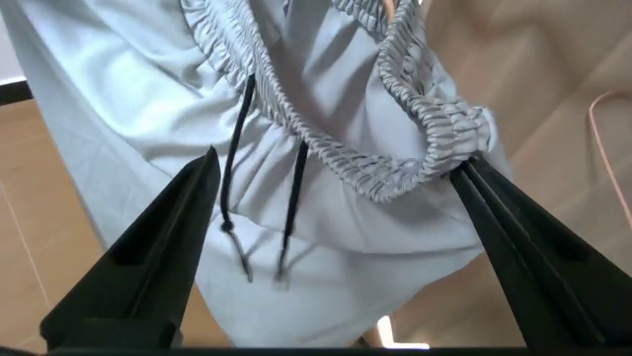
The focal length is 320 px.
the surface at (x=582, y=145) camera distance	46.0 cm.
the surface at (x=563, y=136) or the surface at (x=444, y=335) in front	The surface at (x=563, y=136).
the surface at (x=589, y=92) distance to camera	42.2 cm.
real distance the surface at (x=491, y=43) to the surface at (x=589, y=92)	14.5 cm.
